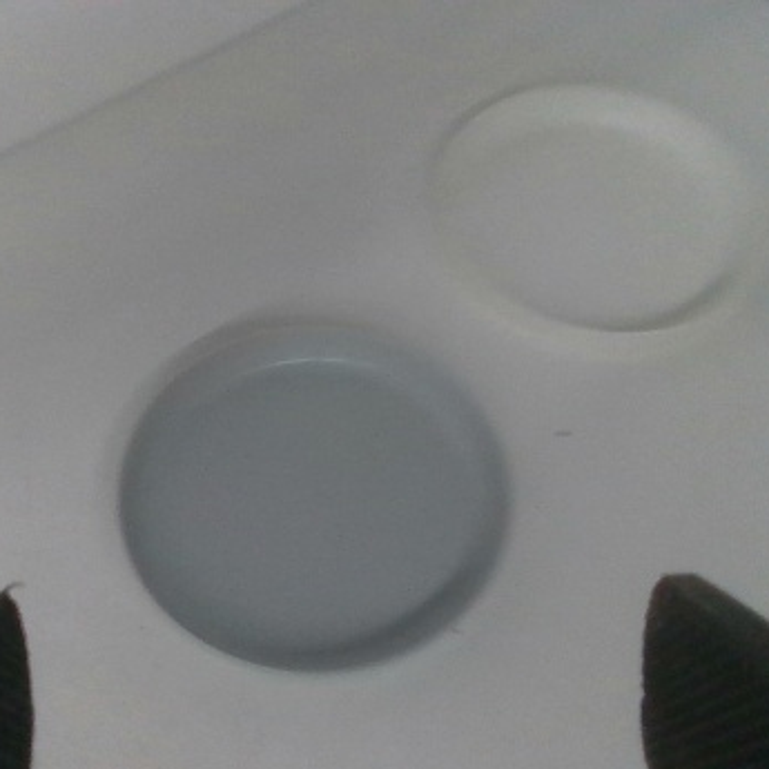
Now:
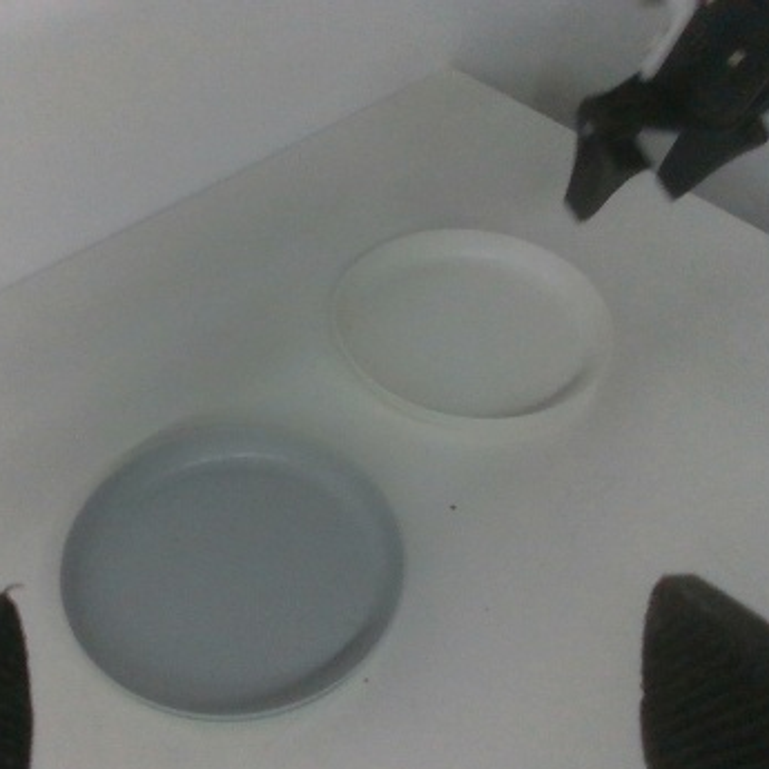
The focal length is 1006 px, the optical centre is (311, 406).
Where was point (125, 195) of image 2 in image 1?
[193, 26]
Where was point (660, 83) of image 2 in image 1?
moved
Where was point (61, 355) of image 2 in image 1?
[116, 221]
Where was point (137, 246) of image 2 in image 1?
[204, 89]
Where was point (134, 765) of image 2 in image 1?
[197, 716]
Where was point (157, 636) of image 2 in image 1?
[223, 567]
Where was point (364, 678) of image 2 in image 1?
[457, 631]
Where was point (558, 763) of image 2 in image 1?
hidden
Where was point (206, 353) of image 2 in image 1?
[282, 227]
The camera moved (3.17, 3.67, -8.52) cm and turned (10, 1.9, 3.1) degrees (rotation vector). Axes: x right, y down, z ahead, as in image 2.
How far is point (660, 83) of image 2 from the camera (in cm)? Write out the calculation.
Same point in image 1: it moved, so can't triangulate
Depth by eye ~ 55.7 cm
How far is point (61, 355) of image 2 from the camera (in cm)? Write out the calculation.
Same point in image 1: (116, 221)
Lens distortion: small
Corrected for the turn = (116, 221) rotated by (-10, -1.9, -3.1) degrees = (79, 409)
Disparity in y = 409 - 355 = 54 px
Pixels from centre = 409 - 406 = 3 px
Depth = (focal length * move down - pixels from centre * move ahead) / disparity = (1006 * 3.67 - 3 * (-8.52)) / 54 = (3692.02 - (-25.56)) / 54 = 3717.58 / 54 = 68.8 cm
